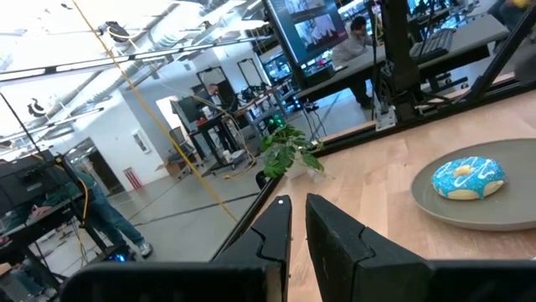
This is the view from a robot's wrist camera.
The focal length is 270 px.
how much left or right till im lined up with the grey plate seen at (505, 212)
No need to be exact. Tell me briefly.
Approximately 0.27 meters right.
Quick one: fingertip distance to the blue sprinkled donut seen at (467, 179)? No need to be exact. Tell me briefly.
0.36 meters, roughly.
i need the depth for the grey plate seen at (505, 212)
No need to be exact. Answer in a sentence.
It's roughly 0.32 meters from the lens.
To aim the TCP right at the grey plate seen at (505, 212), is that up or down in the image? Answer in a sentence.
Nudge it down.
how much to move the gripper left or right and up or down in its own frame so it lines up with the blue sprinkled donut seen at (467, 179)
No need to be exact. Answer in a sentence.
Move the gripper 0.26 meters right and 0.10 meters down.
